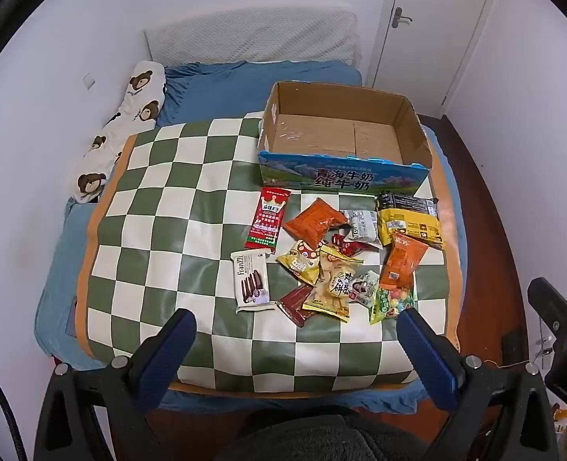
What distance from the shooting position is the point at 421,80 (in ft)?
4.971

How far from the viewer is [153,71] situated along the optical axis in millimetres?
1115

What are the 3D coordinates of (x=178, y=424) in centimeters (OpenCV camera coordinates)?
(-52.9, 92.9, 81.7)

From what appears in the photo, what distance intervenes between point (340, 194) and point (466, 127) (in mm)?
1981

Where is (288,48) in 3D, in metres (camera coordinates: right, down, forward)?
(0.019, -1.248, 1.322)

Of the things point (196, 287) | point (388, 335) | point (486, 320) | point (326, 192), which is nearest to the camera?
point (388, 335)

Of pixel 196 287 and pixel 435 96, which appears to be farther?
pixel 435 96

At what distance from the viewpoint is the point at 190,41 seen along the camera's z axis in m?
1.216

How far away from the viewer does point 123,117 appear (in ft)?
3.317

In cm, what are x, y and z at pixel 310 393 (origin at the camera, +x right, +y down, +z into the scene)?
(5.0, 32.2, 40.3)

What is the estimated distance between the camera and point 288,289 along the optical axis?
1.377 feet

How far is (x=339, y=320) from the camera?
390 millimetres

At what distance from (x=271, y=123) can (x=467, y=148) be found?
6.587 ft

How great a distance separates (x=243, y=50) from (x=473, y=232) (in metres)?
2.010

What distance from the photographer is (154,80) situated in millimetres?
1107

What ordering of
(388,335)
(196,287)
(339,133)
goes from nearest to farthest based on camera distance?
(388,335), (196,287), (339,133)

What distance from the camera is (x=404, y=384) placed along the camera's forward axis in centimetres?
39.8

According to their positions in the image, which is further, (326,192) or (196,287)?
(326,192)

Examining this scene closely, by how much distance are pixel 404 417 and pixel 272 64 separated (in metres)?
2.185

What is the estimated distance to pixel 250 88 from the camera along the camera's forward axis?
3.978 feet

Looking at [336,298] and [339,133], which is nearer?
[336,298]

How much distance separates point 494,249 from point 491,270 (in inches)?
7.05

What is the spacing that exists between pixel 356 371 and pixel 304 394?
4.99 inches
